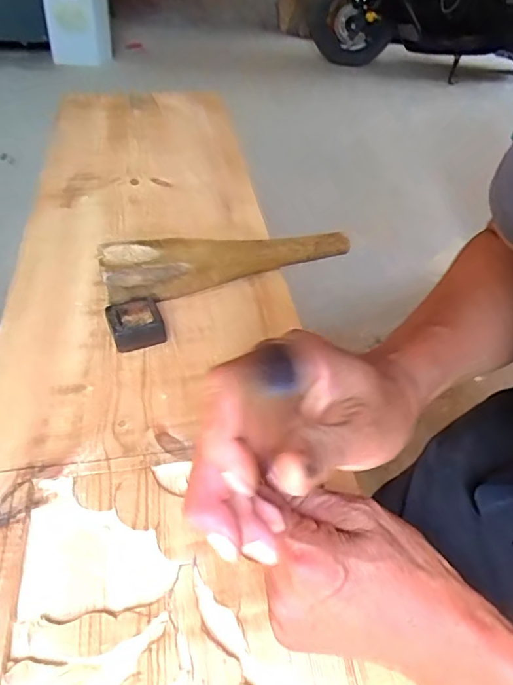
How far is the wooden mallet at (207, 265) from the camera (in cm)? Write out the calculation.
Endpoints: (100, 268), (349, 250)
Actual span ~ 27.2 cm
Span in pixels = sqrt((349 - 100)**2 + (268 - 250)**2) = 250 px
Focal length ~ 510 px
Depth = focal length * actual span / span in pixels = 510 * 27.2 / 250 = 55.5 cm
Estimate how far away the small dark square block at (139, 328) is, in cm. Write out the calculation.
Endpoints: (110, 331), (162, 318)
Actual span ~ 5.2 cm
Span in pixels = sqrt((162 - 110)**2 + (331 - 318)**2) = 54 px
Depth = focal length * actual span / span in pixels = 510 * 5.2 / 54 = 49.1 cm
